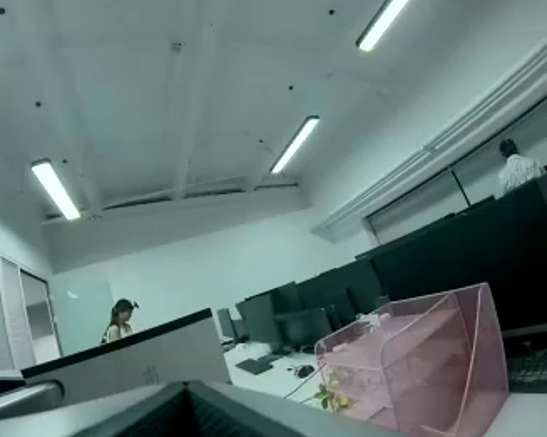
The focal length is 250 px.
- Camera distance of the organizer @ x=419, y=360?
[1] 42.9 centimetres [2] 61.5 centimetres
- 1
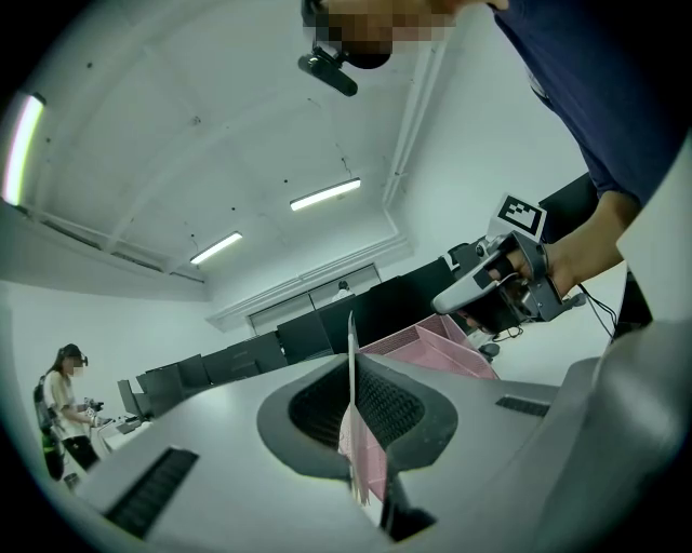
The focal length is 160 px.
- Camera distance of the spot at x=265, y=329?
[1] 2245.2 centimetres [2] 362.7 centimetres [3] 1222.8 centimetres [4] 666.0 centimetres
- 2
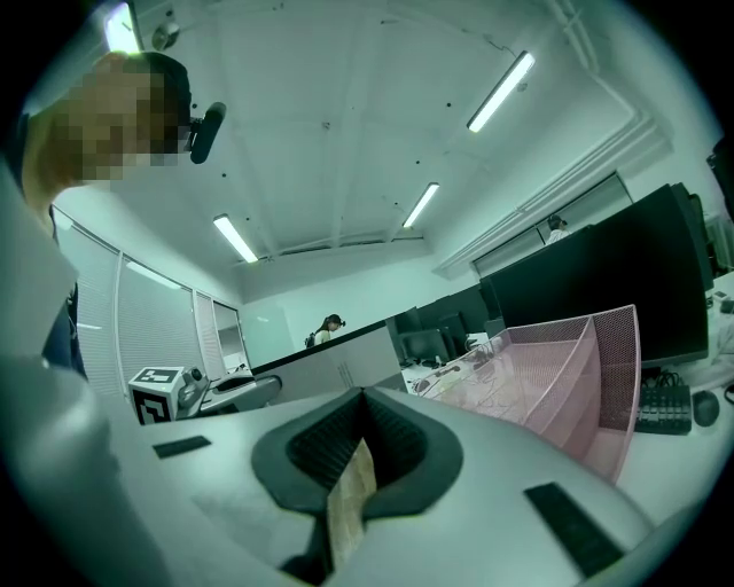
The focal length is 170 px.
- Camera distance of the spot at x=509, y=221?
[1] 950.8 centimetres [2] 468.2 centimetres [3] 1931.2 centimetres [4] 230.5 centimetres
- 4
